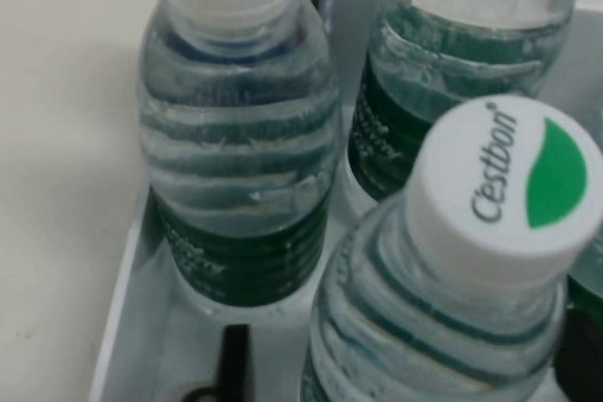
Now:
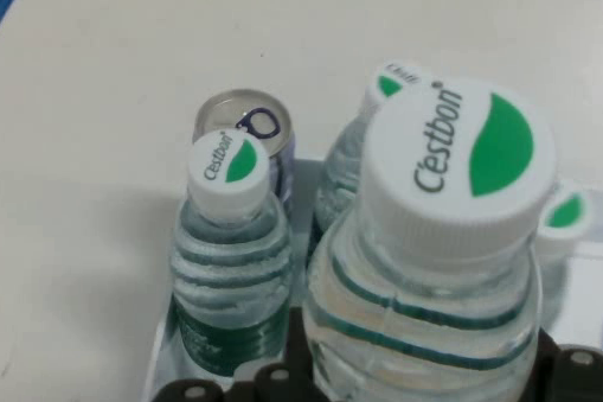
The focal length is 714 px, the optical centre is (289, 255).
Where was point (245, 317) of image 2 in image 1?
[263, 219]
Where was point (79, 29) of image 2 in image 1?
out of view
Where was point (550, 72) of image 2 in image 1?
out of view
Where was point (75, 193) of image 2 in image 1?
[26, 49]
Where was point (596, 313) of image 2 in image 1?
out of view
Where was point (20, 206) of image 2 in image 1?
out of view
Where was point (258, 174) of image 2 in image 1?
out of view
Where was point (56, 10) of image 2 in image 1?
out of view
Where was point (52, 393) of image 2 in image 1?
out of view
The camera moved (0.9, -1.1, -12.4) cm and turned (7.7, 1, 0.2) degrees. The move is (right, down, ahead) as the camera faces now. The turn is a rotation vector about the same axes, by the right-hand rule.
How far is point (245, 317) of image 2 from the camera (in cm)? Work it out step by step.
Match in image 1: (263, 219)
Lens distortion: small
Corrected for the turn = (263, 219) rotated by (-7.7, -1, -0.2) degrees = (250, 315)
Parallax in x = 250 - 245 = 5 px, too small to triangulate
Depth by eye ≈ 33.1 cm
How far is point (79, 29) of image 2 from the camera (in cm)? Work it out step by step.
Match in image 1: out of view, so can't triangulate
Depth by eye ≈ 58.0 cm
